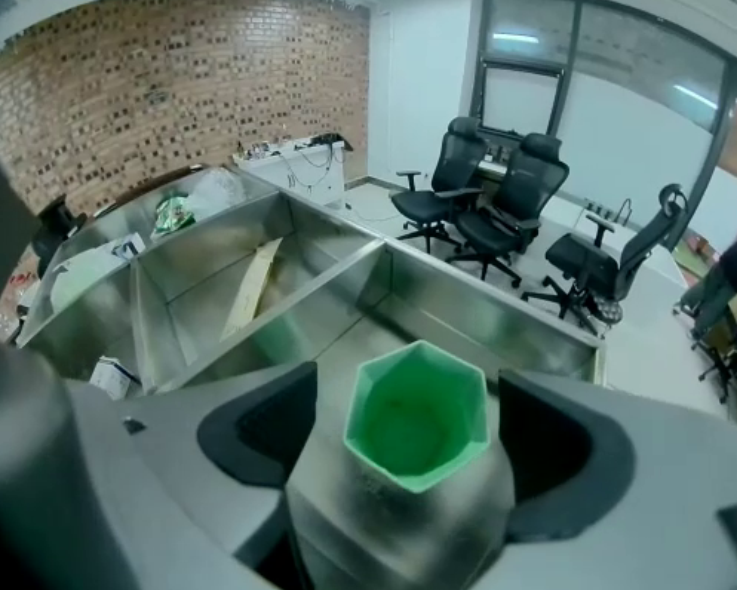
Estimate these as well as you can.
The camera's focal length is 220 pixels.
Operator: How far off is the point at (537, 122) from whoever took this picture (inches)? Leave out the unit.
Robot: 57.0
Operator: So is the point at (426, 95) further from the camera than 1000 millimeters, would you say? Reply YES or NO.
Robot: YES.
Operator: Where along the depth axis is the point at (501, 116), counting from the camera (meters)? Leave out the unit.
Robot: 1.681
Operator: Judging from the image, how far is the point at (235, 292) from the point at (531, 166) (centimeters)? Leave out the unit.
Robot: 183.4
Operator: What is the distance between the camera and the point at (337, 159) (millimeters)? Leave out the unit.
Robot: 2129
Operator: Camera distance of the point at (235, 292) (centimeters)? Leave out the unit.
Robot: 28.0
